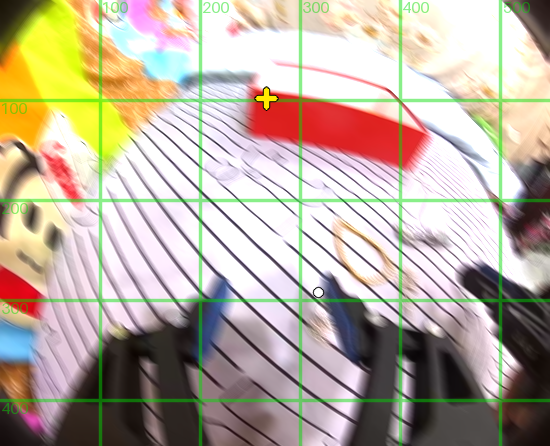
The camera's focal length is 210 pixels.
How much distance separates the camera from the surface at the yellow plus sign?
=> 20.1 centimetres
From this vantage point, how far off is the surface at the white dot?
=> 14.8 centimetres
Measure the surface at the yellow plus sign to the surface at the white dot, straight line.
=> 19.8 centimetres
